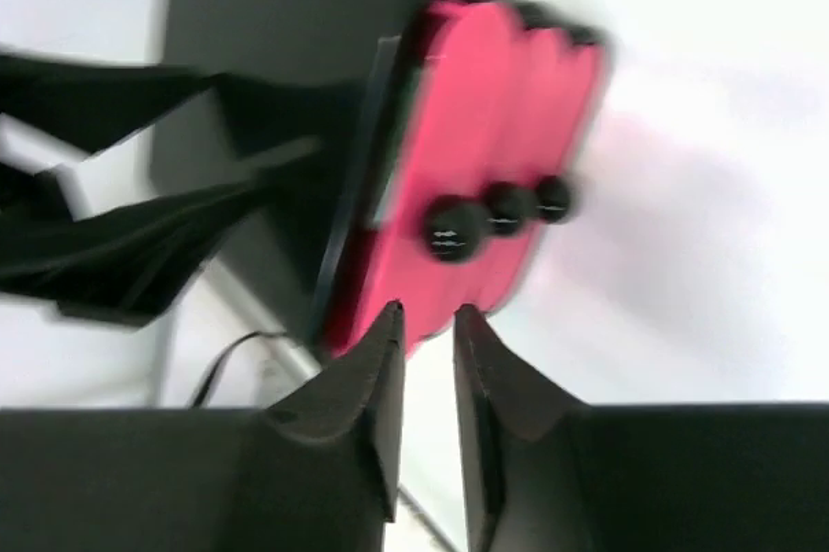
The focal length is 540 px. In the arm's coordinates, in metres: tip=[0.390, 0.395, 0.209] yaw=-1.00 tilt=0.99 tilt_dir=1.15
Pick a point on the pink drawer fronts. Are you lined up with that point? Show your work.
Pink drawer fronts: pixel (471, 159)
Spot straight below the gripper: (669, 246)
Offset right in the picture ≈ -0.056 m
Offset up in the picture ≈ 0.048 m
Picture right, in the arm's axes = (cos(yaw), sin(yaw)) = (cos(-1.00), sin(-1.00)) = (0.540, -0.841)
Picture up, in the arm's axes = (-sin(yaw), cos(yaw)) = (0.841, 0.540)
Move = offset right × picture right + offset up × picture up = -0.056 × (0.540, -0.841) + 0.048 × (0.841, 0.540) = (0.010, 0.073) m
Target = tip + move = (0.390, 0.395) + (0.010, 0.073) = (0.400, 0.468) m
Length of the move = √(0.010² + 0.073²) = 0.074 m
Lined up (within 0.02 m)? 0.074 ≥ 0.02, so no
